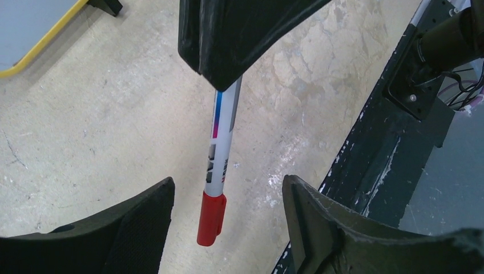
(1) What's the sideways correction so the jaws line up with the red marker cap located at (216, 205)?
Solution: 0.7 centimetres to the left
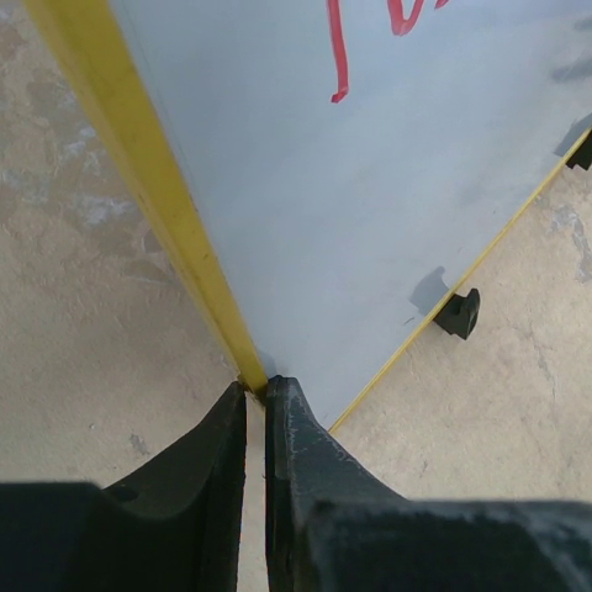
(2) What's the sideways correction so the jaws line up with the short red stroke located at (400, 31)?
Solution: 2.7 centimetres to the right
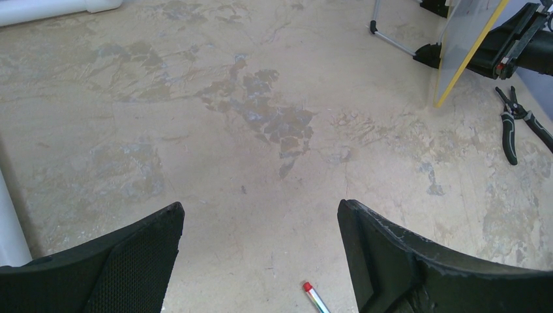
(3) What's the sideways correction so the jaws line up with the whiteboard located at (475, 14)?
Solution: 27.5 centimetres to the right
